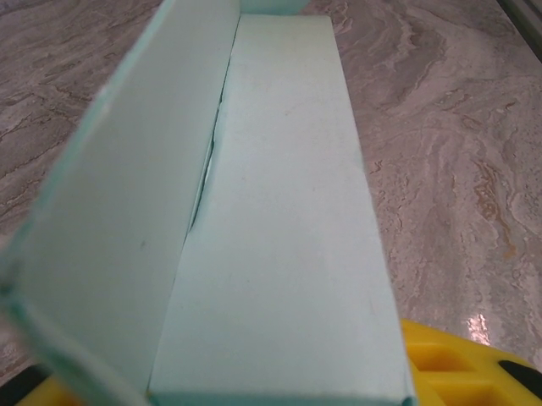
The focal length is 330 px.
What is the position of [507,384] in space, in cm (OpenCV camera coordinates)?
(3.9, 3.0, 5.5)

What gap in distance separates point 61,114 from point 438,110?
32.3 cm

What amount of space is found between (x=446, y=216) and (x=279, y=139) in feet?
0.486

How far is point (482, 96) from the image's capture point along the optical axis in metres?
0.270

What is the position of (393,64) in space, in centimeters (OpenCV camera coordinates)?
(11.2, -13.2, 31.4)

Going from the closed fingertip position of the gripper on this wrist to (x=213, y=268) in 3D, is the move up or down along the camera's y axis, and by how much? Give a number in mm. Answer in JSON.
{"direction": "up", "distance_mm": 23}

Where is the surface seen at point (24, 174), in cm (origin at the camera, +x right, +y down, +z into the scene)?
(-18.6, -2.1, 24.4)

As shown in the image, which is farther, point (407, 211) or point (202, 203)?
point (407, 211)

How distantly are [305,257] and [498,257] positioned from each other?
158mm

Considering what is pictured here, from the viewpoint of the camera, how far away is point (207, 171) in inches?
3.11

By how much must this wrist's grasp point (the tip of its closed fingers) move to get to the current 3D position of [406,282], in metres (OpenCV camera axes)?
(0.065, 0.005, 0.074)

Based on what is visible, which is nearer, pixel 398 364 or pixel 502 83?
pixel 398 364

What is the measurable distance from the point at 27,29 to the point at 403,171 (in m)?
0.525

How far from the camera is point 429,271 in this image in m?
0.170

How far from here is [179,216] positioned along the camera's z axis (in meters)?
0.065

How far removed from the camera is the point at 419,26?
1.206 ft

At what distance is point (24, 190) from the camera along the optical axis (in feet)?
0.762

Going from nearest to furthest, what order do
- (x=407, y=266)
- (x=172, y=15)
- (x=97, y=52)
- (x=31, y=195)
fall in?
1. (x=172, y=15)
2. (x=407, y=266)
3. (x=31, y=195)
4. (x=97, y=52)

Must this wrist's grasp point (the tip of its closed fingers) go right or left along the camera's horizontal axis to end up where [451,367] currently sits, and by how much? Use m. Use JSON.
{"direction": "right", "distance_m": 0.035}

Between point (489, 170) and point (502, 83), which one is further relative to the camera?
point (502, 83)

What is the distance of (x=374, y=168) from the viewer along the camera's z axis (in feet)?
0.731

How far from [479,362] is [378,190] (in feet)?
0.508

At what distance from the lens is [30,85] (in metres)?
0.338

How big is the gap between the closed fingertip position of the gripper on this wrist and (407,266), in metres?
0.105

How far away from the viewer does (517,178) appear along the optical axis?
0.683 ft

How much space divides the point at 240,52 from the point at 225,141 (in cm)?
5.4

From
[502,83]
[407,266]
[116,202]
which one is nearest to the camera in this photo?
[116,202]
